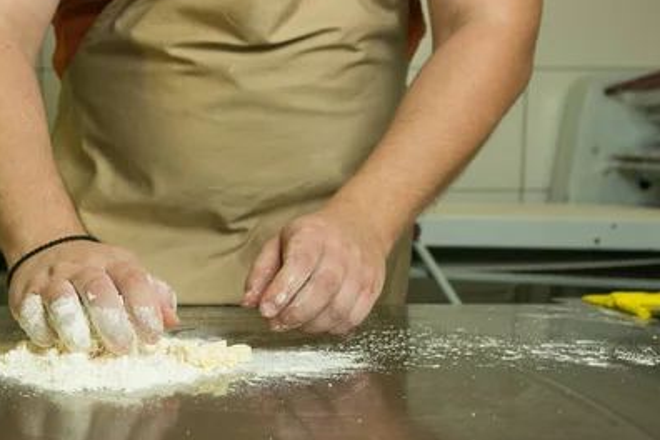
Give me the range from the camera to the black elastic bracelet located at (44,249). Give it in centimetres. Its depth is about 108 cm.
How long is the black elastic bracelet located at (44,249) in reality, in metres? Best guess, 0.07 m.
